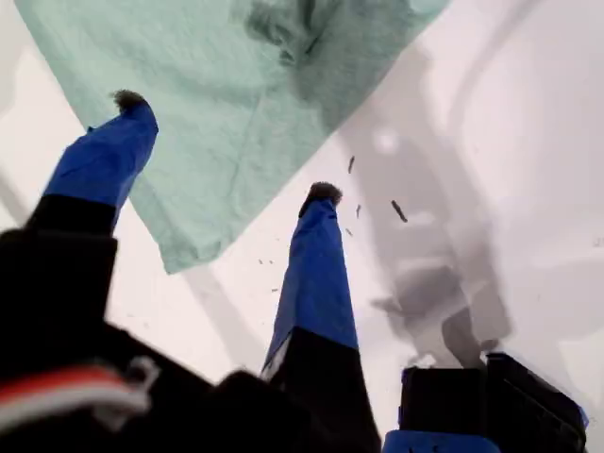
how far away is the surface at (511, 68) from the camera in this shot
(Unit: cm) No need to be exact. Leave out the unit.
20
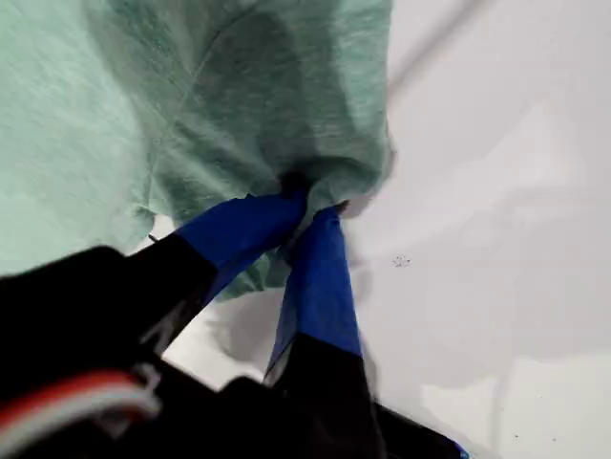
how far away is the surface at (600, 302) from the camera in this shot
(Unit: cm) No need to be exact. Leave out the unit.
17
